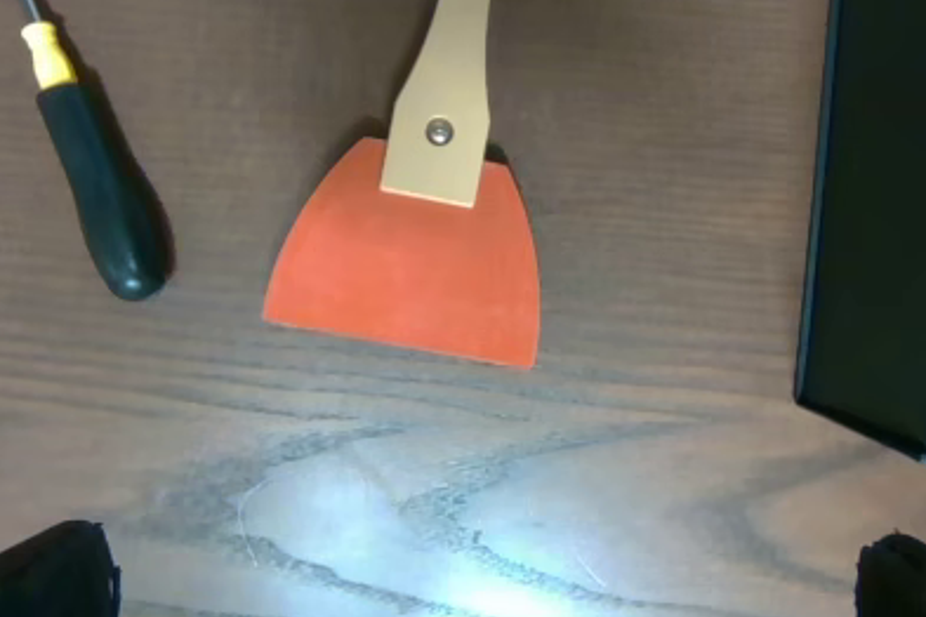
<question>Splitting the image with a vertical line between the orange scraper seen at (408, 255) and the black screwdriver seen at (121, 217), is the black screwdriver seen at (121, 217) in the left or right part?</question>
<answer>left</answer>
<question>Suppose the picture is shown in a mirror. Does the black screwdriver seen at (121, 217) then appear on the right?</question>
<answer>yes</answer>
